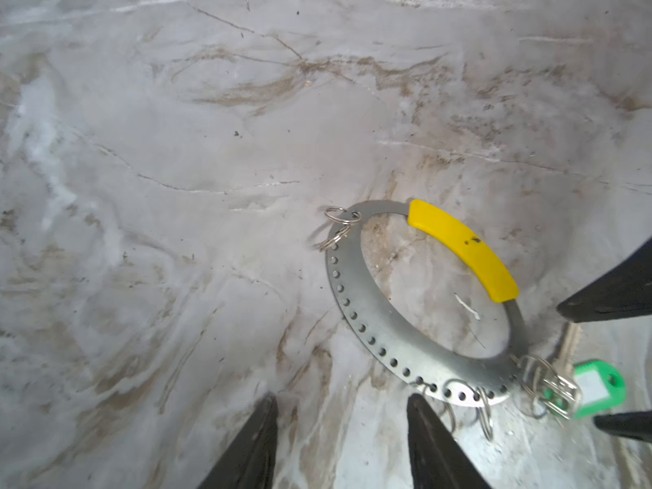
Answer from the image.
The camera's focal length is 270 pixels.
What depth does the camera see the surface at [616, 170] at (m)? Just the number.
0.191
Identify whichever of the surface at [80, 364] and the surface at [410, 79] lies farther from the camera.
surface at [410, 79]
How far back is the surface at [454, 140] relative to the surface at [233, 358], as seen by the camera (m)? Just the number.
0.048
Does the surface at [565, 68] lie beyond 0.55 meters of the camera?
no
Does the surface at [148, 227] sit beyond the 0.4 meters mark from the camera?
no
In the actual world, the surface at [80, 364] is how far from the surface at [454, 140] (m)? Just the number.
0.260
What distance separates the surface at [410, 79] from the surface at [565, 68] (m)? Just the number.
0.133
